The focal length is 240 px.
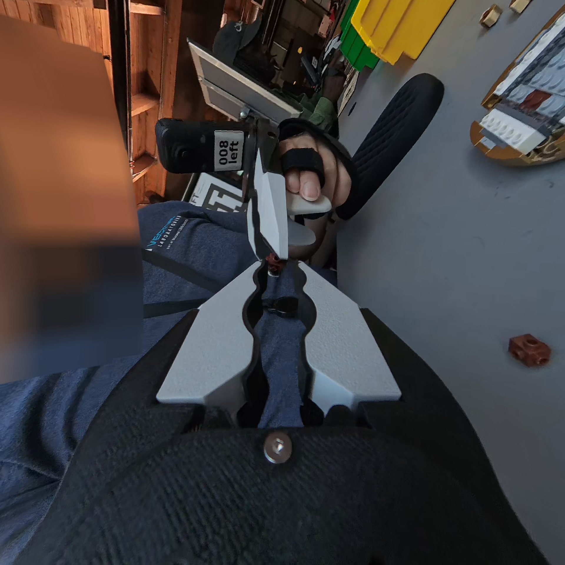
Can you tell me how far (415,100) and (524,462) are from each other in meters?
0.325

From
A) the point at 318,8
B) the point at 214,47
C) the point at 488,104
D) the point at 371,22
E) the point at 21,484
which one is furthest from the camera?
the point at 318,8

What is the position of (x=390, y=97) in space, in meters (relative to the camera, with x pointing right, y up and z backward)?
(0.181, 0.310, -0.396)

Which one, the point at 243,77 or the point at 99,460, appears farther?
the point at 243,77

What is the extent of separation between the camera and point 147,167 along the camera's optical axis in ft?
16.176

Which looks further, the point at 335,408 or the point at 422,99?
the point at 422,99

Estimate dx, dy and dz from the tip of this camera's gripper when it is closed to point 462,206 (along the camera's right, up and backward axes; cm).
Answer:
(13.2, 4.2, -1.9)

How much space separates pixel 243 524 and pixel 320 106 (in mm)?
1213

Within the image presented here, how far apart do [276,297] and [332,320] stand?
204mm

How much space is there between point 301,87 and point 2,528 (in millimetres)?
2101

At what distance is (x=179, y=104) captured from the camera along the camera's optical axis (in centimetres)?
459.7

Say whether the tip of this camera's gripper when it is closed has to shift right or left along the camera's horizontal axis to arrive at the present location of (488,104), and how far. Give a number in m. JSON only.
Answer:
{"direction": "right", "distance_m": 0.148}

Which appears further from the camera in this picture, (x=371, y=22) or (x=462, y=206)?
(x=371, y=22)

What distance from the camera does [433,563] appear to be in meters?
0.037

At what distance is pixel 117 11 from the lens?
2.713 m

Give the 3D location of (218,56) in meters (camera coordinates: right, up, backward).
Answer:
(-0.156, 0.548, -0.575)

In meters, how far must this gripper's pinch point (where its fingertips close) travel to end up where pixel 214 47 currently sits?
1.171

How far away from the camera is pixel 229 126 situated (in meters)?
0.234

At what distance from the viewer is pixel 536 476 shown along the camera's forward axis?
91 mm

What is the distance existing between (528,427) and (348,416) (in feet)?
0.321

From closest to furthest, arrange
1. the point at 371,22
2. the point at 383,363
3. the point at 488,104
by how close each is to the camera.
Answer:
the point at 383,363
the point at 488,104
the point at 371,22

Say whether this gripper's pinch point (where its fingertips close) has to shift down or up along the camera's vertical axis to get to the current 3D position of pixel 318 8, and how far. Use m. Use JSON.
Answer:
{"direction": "up", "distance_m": 5.306}

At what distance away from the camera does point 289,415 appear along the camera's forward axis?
230mm

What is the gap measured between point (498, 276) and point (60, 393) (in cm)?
35.6

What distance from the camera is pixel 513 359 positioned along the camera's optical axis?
0.111m

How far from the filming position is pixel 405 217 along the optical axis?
23.1 centimetres

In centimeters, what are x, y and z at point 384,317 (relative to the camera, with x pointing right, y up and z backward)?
(8.8, -3.0, -20.4)
